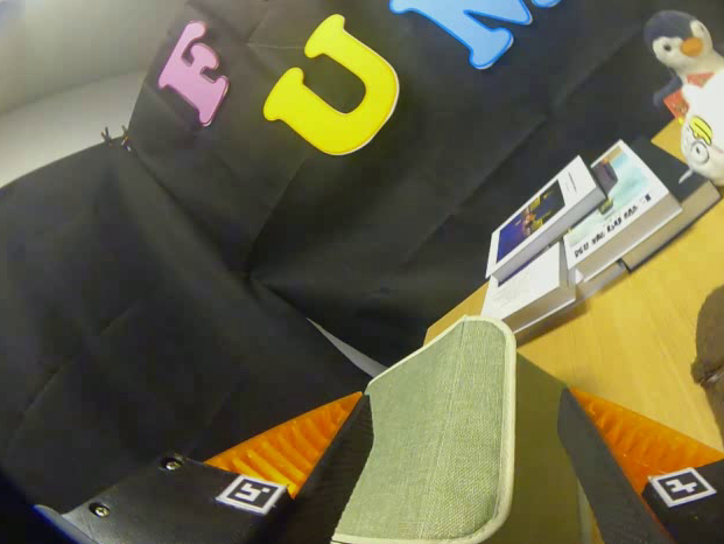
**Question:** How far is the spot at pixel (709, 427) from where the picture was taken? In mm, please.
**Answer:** Estimated at 178 millimetres.

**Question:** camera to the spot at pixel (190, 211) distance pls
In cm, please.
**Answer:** The camera is 113 centimetres from the spot at pixel (190, 211).

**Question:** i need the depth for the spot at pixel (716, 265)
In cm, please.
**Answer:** 26 centimetres.

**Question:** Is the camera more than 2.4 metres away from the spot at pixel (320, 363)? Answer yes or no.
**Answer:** No.

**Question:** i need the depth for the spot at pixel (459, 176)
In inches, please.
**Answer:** Looks like 31 inches.

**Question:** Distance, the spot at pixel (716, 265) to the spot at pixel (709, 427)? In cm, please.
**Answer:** approx 20 centimetres

